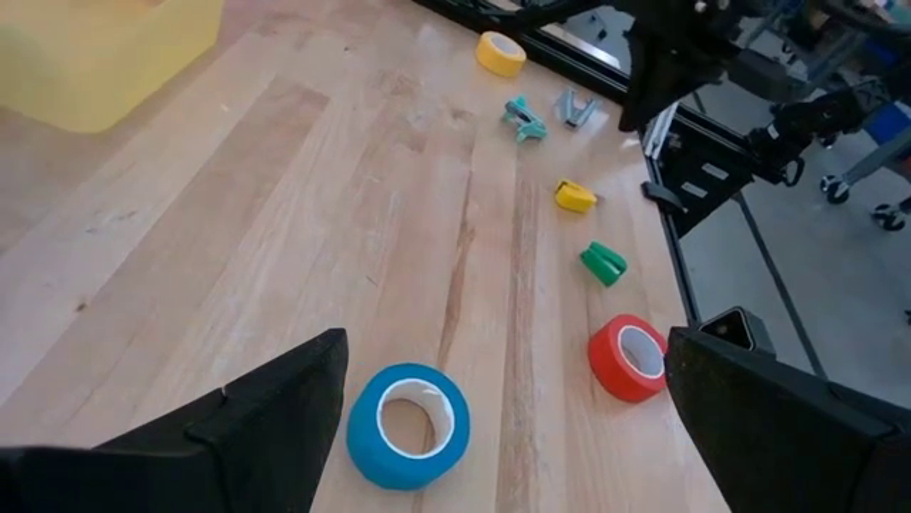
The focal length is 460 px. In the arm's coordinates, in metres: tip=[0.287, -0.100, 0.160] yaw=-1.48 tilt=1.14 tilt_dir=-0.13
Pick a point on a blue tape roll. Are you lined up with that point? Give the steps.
Blue tape roll: pixel (409, 425)
Where the gripper would land if lowered vertically: (332, 509)
Offset right in the picture ≈ 0.033 m
Offset up in the picture ≈ 0.045 m
Picture right, in the arm's axes = (cos(yaw), sin(yaw)) = (cos(-1.48), sin(-1.48)) = (0.091, -0.996)
Picture up, in the arm's axes = (-sin(yaw), cos(yaw)) = (0.996, 0.091)
Move = offset right · picture right + offset up · picture up = 0.033 · (0.091, -0.996) + 0.045 · (0.996, 0.091) = (0.048, -0.029) m
New position = tip + move = (0.287, -0.100) + (0.048, -0.029) = (0.335, -0.129) m
Distance to move = √(0.048² + (-0.029)²) = 0.056 m
Lined up (within 0.02 m)? 0.056 ≥ 0.02, so no
